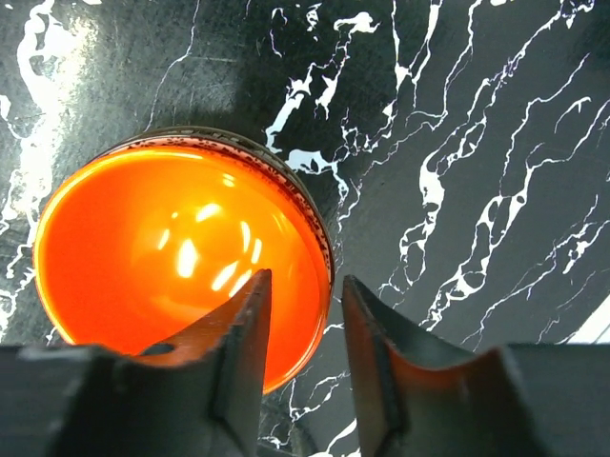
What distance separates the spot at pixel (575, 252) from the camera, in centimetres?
roughly 26.6 centimetres

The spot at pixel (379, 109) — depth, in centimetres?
roughly 21.3 centimetres

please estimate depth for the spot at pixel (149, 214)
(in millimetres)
roughly 175 millimetres

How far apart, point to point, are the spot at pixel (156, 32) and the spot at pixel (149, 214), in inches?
roughly 3.6 inches

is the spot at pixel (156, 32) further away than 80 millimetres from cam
yep

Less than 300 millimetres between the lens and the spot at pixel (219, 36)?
yep

